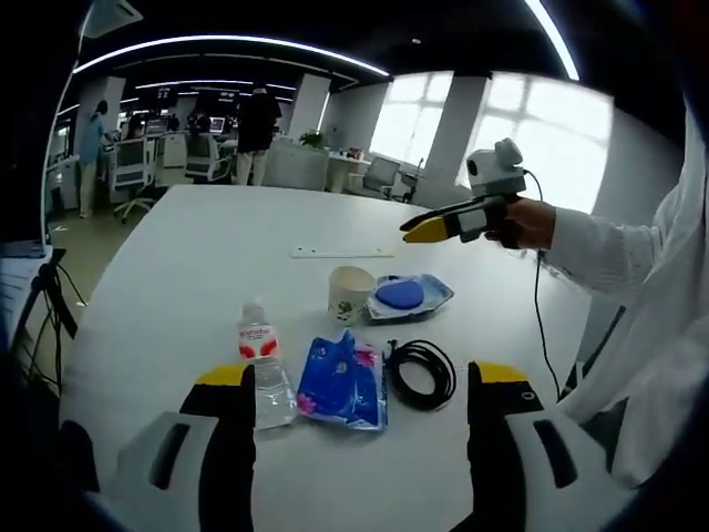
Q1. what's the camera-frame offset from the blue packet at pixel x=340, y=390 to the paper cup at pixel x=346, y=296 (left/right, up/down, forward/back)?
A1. Right 0.3 cm, up 10.5 cm and forward 8.6 cm.

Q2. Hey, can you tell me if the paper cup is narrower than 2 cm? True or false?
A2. False.

